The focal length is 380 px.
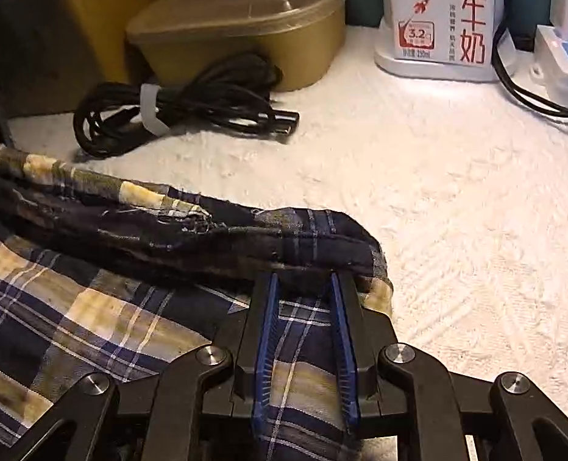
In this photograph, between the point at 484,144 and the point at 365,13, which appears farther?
the point at 365,13

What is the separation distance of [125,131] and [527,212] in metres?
0.24

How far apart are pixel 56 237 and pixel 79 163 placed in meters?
0.14

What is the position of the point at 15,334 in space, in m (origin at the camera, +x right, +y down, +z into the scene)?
(-0.088, 0.037, 0.097)

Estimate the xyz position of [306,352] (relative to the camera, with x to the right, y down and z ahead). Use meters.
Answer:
(0.006, 0.035, 0.105)

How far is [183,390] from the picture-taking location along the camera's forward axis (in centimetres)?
7.1

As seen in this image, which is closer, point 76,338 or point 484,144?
point 76,338

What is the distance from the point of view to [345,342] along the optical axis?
0.09 metres

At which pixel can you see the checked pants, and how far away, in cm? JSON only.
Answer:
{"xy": [32, 307], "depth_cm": 10.3}

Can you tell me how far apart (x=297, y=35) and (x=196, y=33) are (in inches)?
2.58

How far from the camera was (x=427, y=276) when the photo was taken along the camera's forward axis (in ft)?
0.45

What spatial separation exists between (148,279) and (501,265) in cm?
13.0

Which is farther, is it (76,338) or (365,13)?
(365,13)

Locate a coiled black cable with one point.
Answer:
(179, 111)

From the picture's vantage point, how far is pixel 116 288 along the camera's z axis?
0.374ft

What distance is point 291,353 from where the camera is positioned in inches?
4.11

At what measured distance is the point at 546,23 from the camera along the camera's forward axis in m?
0.19

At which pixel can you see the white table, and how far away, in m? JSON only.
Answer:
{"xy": [519, 228], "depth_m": 0.136}

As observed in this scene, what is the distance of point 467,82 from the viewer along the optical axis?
7.86 inches

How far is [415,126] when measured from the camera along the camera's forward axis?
0.612 feet
